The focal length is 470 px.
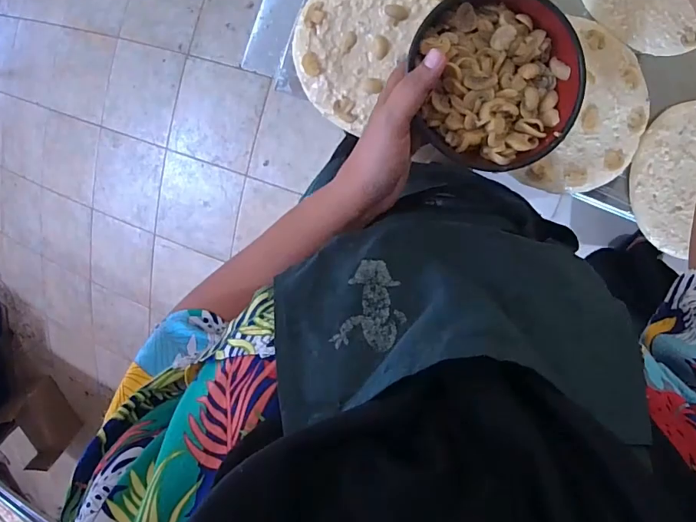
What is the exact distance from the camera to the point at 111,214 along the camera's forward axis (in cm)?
146.9

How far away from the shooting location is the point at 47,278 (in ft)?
5.482

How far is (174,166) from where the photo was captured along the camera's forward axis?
55.28 inches

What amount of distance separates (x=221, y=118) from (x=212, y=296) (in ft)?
3.648

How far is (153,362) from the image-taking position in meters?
0.312

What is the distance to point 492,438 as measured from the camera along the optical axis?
17.0 centimetres

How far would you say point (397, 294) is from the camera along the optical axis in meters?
0.254

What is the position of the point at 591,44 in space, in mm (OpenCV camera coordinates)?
(248, -235, 415)

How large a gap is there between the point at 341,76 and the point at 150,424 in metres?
0.383

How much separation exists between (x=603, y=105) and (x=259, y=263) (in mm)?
392

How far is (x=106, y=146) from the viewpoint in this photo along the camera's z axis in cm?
142.4

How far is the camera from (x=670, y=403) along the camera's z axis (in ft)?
0.609

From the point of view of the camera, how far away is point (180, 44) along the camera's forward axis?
1.270 metres

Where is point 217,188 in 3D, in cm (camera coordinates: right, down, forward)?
(-40.9, -21.4, 140.4)

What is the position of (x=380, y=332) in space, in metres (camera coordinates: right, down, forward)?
(0.015, 0.035, 0.231)

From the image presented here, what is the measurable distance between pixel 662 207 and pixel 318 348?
1.513ft
